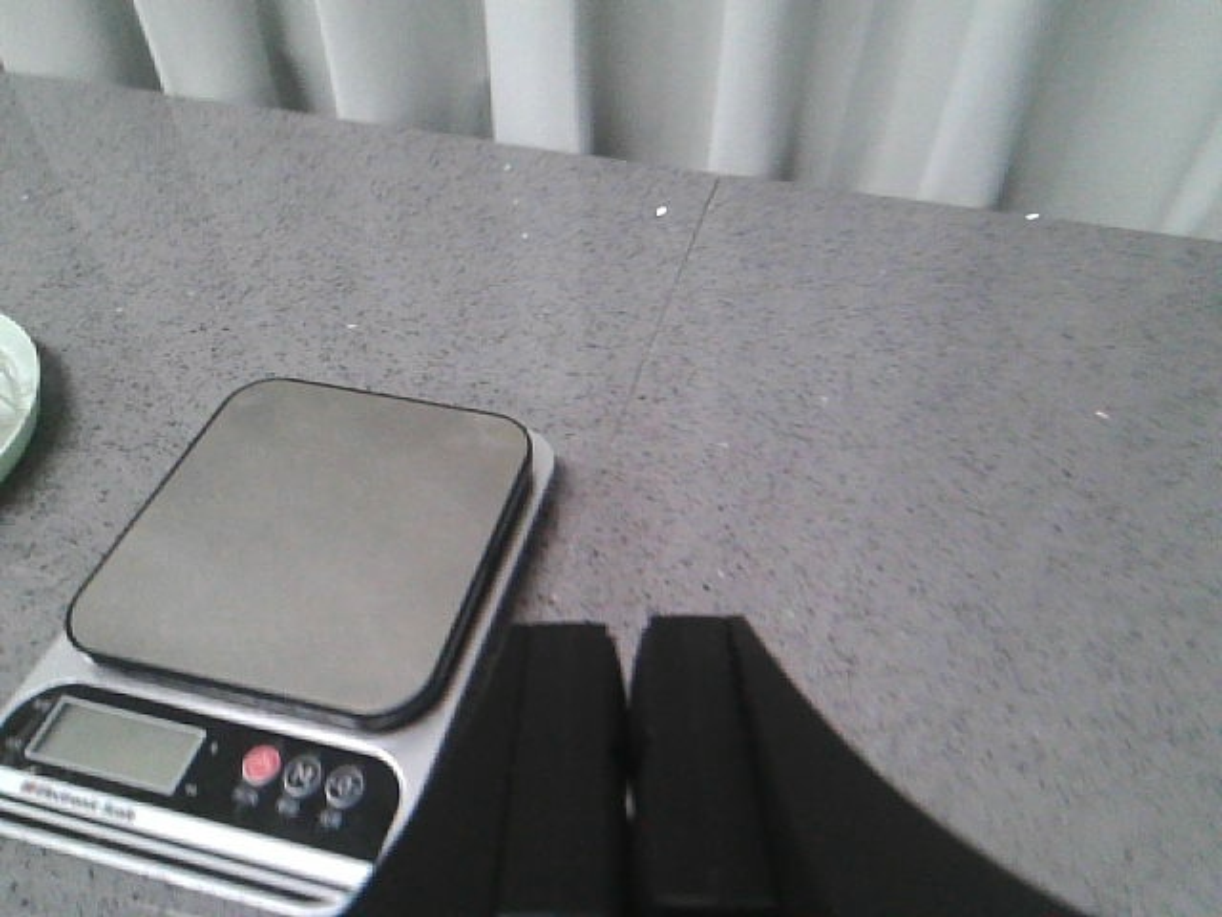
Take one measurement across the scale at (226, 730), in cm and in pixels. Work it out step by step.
True size ≈ 19.4 cm
Edge pixels: (160, 877), (361, 392)
Apparent size = √((361 − 160)² + (877 − 392)²) = 525 px
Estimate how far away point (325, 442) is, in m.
0.39
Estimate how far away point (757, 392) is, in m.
0.46
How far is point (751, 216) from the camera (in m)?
0.57
